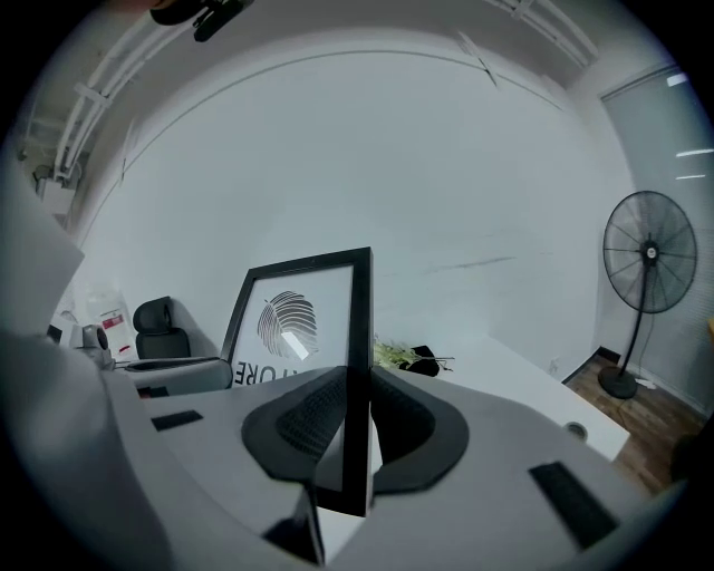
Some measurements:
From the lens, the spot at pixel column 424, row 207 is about 0.53 m away.
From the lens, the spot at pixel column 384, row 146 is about 0.50 m away.
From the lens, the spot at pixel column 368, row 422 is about 0.09 m away.
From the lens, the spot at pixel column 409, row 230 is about 0.54 m away.
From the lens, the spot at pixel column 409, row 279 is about 0.56 m away.
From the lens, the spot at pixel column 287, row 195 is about 0.52 m away.
